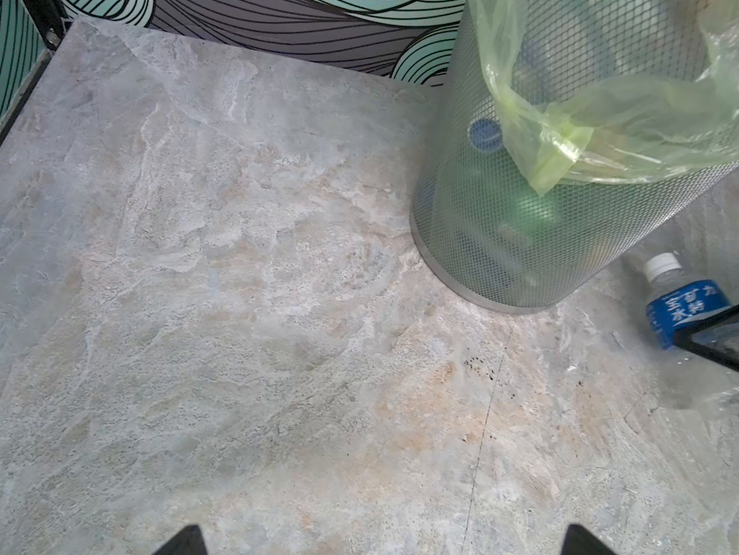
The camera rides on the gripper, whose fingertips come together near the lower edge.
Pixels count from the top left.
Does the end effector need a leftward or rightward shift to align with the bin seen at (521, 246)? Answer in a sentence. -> The lateral correction needed for the bin seen at (521, 246) is to the right.
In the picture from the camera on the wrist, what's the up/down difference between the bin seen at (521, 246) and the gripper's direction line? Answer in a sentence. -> In the gripper frame, the vertical correction needed to align with the bin seen at (521, 246) is 0.6 centimeters up.
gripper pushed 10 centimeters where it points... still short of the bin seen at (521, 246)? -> Yep.
